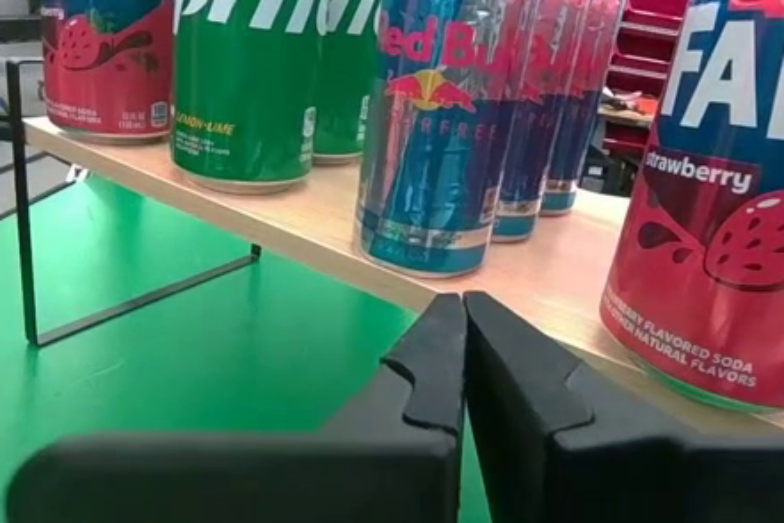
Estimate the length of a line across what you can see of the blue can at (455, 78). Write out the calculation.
True span ≈ 4.6 cm
Edge pixels: (380, 65), (516, 89)
Span in pixels = √((516 - 380)² + (89 - 65)²) = 138 px
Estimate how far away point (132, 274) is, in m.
0.490
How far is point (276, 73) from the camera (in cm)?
24.4
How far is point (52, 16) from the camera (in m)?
0.287
